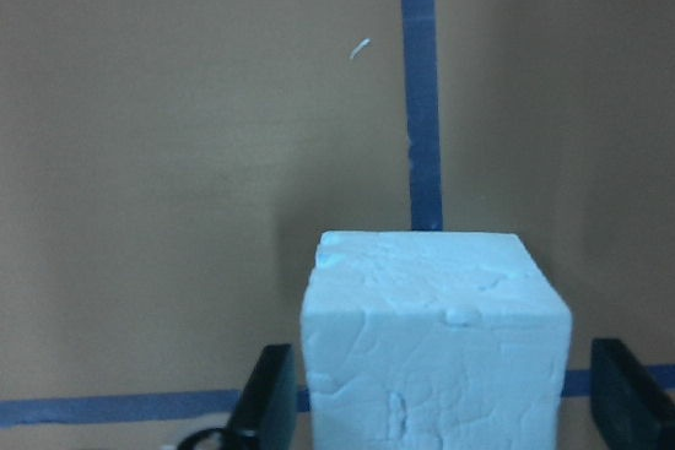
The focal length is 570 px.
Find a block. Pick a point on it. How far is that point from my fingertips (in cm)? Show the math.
Where the fingertips would meet: pixel (440, 361), depth ≈ 16.0 cm
Block: pixel (435, 332), depth ≈ 12.2 cm
Ahead = object depth - fingertip depth = 12.2 - 16.0 = -3.8 cm
Right of the fingertips ≈ -0.4 cm
Down from the fingertips ≈ -2.0 cm
Total distance = √(ahead² + right² + down²) = √((-3.8)² + (-0.4)² + (-2.0)²) = 4.3 cm
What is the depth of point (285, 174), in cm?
17.5
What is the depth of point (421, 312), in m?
0.123
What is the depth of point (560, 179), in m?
0.177
